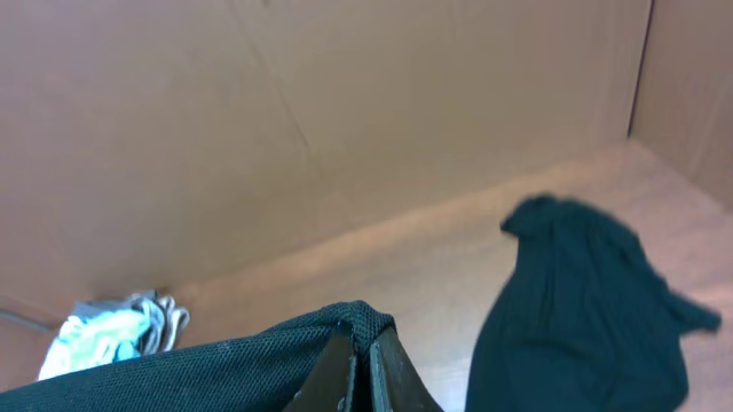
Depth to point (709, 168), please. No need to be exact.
approximately 66 centimetres
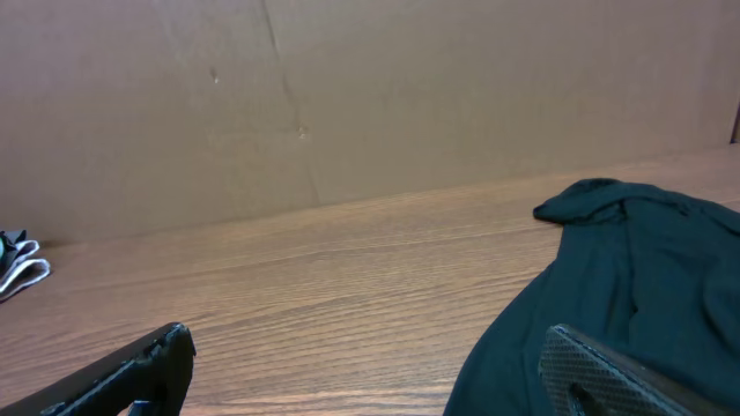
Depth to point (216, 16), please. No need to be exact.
approximately 51 centimetres
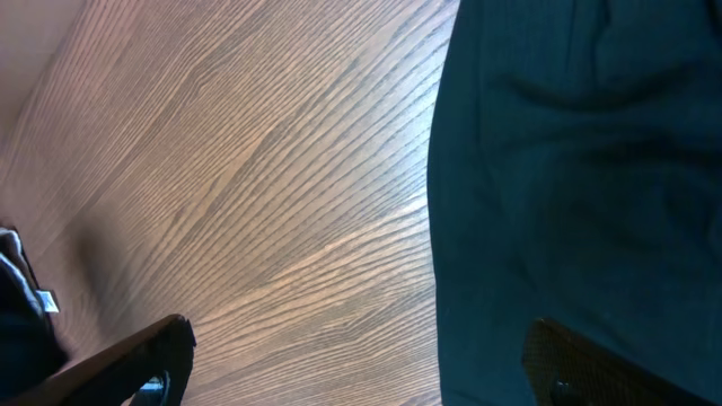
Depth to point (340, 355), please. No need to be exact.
approximately 36 centimetres
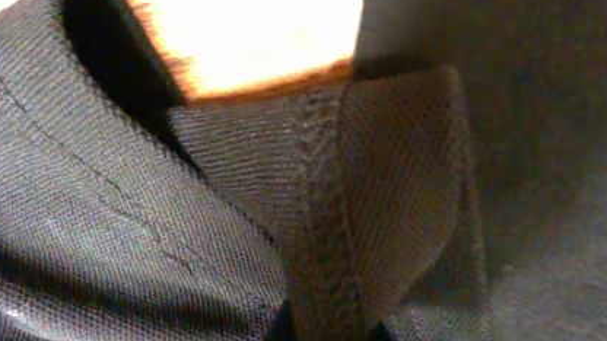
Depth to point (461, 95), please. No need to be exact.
approximately 7 centimetres
